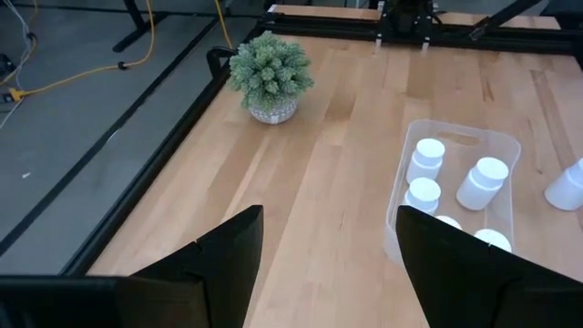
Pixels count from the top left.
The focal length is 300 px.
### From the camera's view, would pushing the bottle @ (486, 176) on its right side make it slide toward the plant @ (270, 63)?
yes

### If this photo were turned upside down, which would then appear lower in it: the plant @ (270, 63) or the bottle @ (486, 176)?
the plant

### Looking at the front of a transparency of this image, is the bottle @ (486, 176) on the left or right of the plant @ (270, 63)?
right

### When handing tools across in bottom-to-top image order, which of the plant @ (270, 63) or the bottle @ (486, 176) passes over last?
the plant

